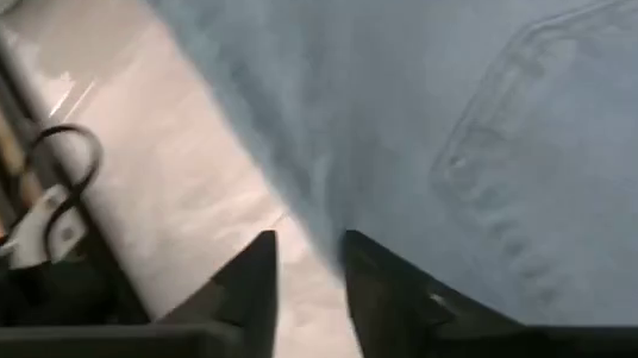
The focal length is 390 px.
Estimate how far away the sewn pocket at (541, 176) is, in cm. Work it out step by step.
True size ≈ 13.2 cm
Edges: (541, 22), (541, 306)
Size in the image = 306 - 22 = 284 px
Distance from the camera = focal length · true size / size in the image = 390 · 13.2 / 284 = 18.1 cm
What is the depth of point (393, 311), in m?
0.068
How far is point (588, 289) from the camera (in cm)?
16.1
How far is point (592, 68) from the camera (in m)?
0.171
